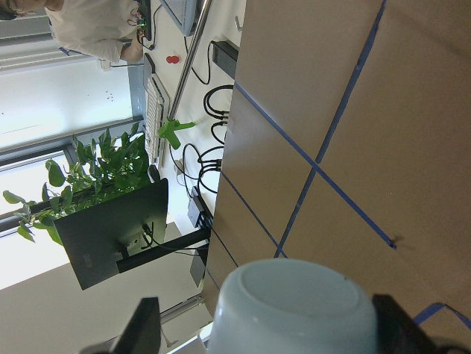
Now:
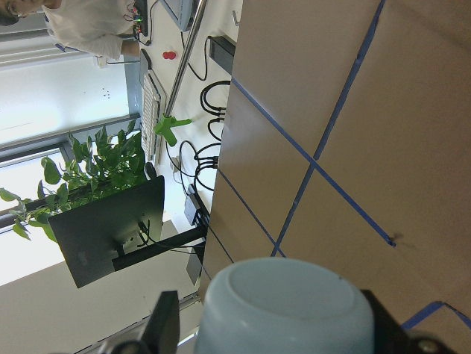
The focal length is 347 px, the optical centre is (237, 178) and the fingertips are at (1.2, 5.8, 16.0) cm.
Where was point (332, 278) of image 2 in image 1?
[338, 278]
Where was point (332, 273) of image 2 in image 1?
[337, 274]
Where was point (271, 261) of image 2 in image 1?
[279, 261]
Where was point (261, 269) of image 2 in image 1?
[271, 270]
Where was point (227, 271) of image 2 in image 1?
[239, 271]
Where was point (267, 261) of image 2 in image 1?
[275, 262]
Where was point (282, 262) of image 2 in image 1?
[290, 263]
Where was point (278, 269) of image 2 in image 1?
[286, 270]
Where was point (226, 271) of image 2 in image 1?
[238, 271]
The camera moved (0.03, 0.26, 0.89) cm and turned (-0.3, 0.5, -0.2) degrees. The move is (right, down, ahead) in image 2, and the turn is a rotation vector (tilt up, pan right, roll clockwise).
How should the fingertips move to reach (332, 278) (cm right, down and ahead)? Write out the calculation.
Match in image 1: (338, 278)
Lens distortion: small
Without the rotation = (338, 278) rotated by (0.3, -0.5, 0.2) degrees = (334, 276)
Disparity in x = 334 - 332 = 2 px, too small to triangulate
Depth by eye: about 14.2 cm
Right of the camera = (x - centre x) * depth / focal length = (332 - 237) * 14.2 / 347 = 3.9 cm
Down from the camera = (y - centre y) * depth / focal length = (278 - 178) * 14.2 / 347 = 4.1 cm
From the fingertips = (right, down, depth) - fingertips = (3.9, 4.1, 14.2) - (1.2, 5.8, 16.0) = (2.7, -1.7, -1.8) cm
Between the fingers? no
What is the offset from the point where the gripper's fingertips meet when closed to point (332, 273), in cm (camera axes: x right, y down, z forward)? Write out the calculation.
Match in image 1: (337, 274)
Lens distortion: small
Without the rotation = (337, 274) rotated by (0.3, -0.5, 0.2) degrees = (333, 272)
Disparity in x = 333 - 332 = 1 px, too small to triangulate
Depth by eye: about 14.6 cm
Right of the camera = (x - centre x) * depth / focal length = (332 - 237) * 14.6 / 347 = 4.0 cm
Down from the camera = (y - centre y) * depth / focal length = (273 - 178) * 14.6 / 347 = 4.0 cm
From the fingertips = (right, down, depth) - fingertips = (4.0, 4.0, 14.6) - (1.2, 5.8, 16.0) = (2.8, -1.8, -1.4) cm
Between the fingers? no
